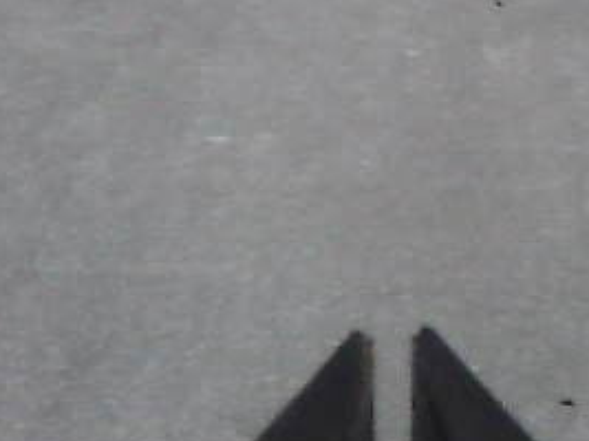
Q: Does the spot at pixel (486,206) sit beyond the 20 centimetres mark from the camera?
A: yes
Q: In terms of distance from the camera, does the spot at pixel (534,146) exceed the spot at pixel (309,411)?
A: yes
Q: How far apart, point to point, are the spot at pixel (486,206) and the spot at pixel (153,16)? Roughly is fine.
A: about 20 centimetres
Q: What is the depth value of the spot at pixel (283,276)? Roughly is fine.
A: about 32 centimetres
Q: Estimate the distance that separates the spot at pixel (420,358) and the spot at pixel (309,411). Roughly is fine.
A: about 2 centimetres
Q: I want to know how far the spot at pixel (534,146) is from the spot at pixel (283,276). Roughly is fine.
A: about 12 centimetres
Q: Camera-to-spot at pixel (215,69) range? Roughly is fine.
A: about 42 centimetres
